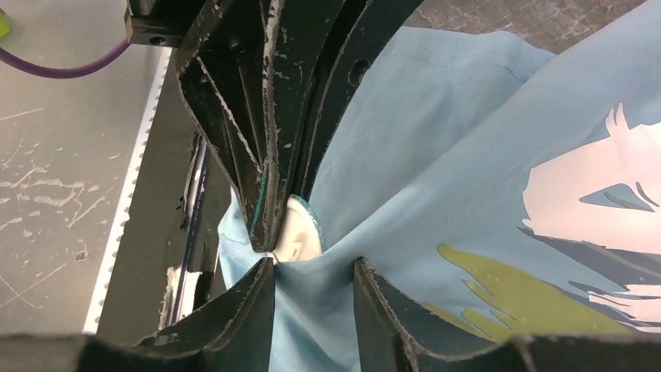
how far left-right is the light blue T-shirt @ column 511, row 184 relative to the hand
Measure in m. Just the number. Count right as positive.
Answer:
0.089
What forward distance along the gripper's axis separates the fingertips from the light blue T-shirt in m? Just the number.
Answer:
0.043
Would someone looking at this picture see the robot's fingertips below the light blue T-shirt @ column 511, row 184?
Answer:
yes
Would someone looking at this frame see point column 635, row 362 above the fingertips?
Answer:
no
